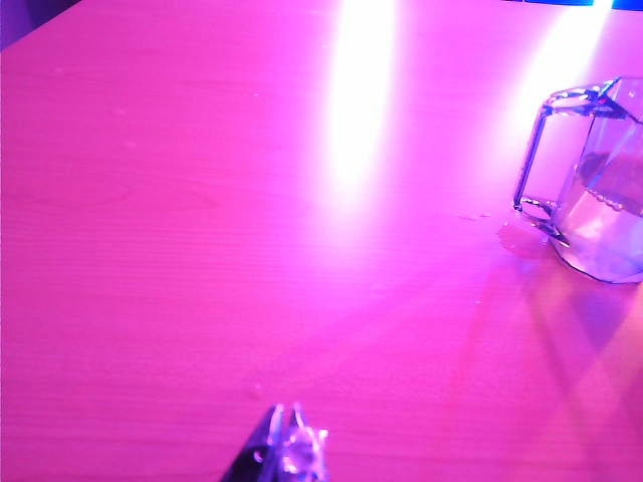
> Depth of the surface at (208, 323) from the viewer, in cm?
It's 24.5 cm away.
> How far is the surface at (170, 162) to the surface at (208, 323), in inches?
6.5 in or so.
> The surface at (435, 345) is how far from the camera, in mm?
Around 243 mm.
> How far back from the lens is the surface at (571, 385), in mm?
Approximately 231 mm.
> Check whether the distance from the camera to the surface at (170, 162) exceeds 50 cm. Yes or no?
No.
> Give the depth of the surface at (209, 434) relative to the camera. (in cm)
Estimated at 20.1 cm.
